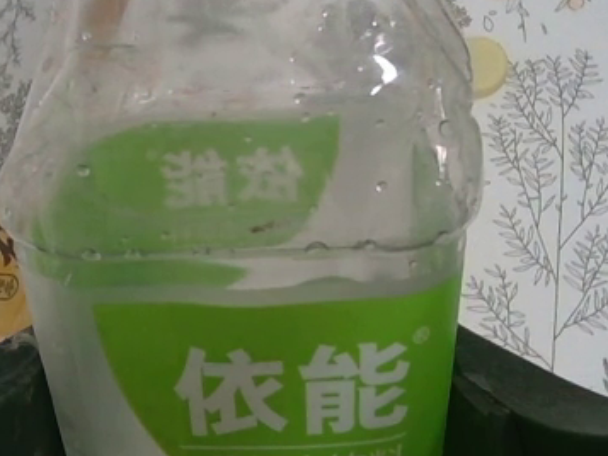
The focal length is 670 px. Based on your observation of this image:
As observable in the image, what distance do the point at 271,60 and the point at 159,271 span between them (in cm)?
2.4

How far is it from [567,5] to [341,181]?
13.08 inches

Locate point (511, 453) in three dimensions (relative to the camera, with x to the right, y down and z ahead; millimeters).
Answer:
(21, 23, 71)

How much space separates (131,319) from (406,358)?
0.030 metres

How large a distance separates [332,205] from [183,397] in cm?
2.7

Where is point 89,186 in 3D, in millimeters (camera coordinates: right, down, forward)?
(-22, -4, 66)

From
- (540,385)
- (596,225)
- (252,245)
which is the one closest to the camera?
(252,245)

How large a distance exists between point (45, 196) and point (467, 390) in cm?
5.5

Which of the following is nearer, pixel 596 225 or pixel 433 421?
pixel 433 421

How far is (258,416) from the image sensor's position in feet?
0.242

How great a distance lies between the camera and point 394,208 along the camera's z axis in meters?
0.067

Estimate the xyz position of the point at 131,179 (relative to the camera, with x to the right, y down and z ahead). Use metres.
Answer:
(-0.017, -0.005, 0.066)

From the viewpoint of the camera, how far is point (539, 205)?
340mm

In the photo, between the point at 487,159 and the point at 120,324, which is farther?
the point at 487,159

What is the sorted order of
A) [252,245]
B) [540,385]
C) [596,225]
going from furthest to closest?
[596,225], [540,385], [252,245]

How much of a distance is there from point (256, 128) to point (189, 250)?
0.55 inches

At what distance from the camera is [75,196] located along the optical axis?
67 millimetres

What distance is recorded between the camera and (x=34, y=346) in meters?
0.091

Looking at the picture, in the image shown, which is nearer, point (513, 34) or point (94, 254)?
point (94, 254)

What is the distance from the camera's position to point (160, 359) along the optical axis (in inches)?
2.81

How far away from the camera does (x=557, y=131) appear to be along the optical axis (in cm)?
34.3

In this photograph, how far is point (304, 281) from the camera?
0.067 meters

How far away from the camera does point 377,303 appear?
0.070 m
